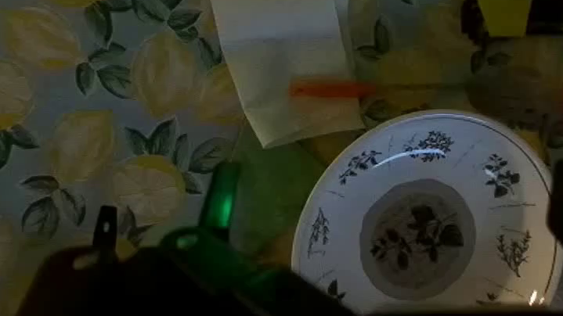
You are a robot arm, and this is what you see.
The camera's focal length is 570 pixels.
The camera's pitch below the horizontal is 74 deg.
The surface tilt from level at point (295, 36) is 3 deg.
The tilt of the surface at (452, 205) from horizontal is 1 deg.
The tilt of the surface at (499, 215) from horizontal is 25 deg.
